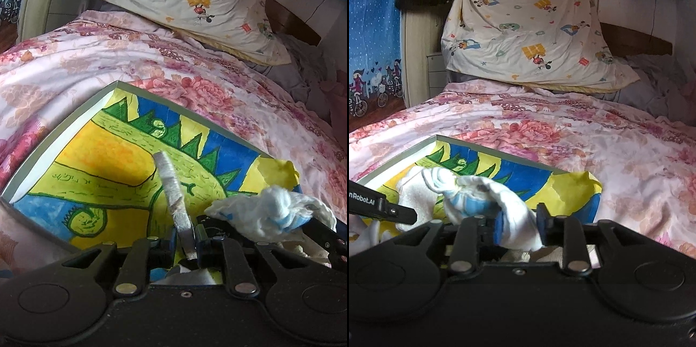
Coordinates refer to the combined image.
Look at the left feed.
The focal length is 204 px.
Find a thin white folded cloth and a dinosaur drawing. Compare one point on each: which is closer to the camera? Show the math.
Thin white folded cloth: pixel (175, 203), depth ≈ 13.6 cm
Dinosaur drawing: pixel (98, 152), depth ≈ 22.1 cm
Compare the depths: 13.6 < 22.1
Closer to the camera: thin white folded cloth
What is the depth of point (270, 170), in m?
0.33
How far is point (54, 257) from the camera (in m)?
0.14
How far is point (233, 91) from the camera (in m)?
0.54
